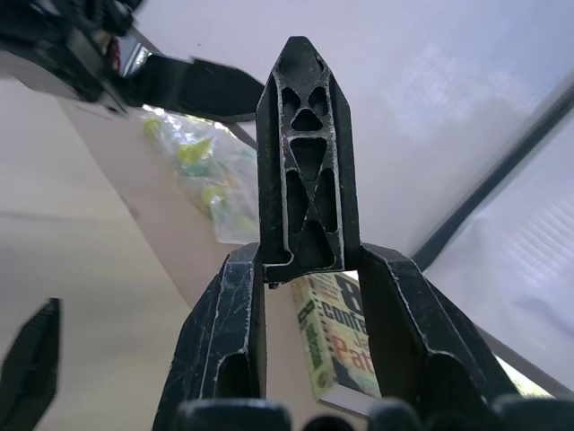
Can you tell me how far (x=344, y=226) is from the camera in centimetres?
9.5

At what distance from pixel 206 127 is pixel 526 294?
633 mm

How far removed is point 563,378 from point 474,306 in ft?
0.52

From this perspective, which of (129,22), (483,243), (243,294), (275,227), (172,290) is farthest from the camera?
(483,243)

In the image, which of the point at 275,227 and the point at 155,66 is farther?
the point at 155,66

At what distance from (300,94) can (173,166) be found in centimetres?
50.3

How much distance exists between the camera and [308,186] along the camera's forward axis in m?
0.10

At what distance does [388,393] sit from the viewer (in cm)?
7.4

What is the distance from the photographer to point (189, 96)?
16.1 centimetres

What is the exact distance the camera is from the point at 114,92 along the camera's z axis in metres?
0.14

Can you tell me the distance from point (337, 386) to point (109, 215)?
29.0 centimetres

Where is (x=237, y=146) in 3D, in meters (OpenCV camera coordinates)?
(-0.090, -0.124, 0.663)

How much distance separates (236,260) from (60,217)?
31.6cm

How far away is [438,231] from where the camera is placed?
0.69 meters

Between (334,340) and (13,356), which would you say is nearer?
(13,356)

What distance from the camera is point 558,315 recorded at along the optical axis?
0.57 meters

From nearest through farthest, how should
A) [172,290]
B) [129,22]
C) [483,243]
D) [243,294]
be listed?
[243,294], [129,22], [172,290], [483,243]

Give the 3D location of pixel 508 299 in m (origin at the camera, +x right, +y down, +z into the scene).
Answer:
(0.390, 0.151, 0.605)

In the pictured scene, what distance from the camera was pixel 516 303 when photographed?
0.60 meters

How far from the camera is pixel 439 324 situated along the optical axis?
6.3 cm

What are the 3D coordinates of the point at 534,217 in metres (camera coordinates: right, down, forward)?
(0.444, 0.009, 0.617)

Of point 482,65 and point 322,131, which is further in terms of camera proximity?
point 482,65

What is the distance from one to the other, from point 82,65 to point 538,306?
0.71m
